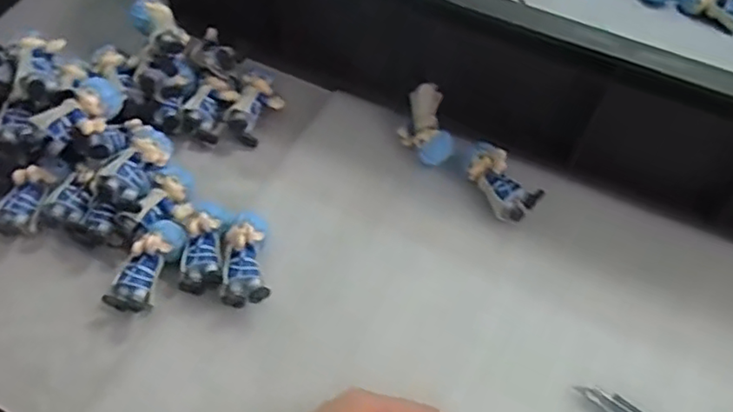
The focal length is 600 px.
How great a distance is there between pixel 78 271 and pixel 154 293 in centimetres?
6.0

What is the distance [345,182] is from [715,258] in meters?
0.261

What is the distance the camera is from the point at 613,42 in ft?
1.196

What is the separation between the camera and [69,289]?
0.387 m

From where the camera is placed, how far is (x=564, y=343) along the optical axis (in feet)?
1.223

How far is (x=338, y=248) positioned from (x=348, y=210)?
31 millimetres

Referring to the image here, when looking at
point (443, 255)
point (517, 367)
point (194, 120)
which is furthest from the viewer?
point (194, 120)

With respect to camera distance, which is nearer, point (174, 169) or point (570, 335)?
point (570, 335)

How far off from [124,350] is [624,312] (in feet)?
1.029

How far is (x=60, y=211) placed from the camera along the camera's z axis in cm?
39.8

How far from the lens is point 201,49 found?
1.554 feet

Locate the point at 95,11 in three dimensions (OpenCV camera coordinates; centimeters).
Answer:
(-25.2, -18.1, 56.1)

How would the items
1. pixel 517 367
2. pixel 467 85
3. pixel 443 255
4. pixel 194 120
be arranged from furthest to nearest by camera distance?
1. pixel 467 85
2. pixel 194 120
3. pixel 443 255
4. pixel 517 367

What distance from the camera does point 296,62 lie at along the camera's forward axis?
1.577ft

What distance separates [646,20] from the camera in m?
0.547

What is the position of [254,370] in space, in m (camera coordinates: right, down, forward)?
(-0.067, 0.099, 0.362)

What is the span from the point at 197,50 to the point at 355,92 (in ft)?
0.424

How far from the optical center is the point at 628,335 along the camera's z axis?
1.248 ft

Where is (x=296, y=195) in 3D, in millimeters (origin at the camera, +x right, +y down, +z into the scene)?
(-49, -8, 422)

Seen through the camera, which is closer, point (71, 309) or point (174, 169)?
point (71, 309)

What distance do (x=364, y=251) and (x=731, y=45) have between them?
0.393 metres

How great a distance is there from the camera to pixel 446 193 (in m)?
0.434
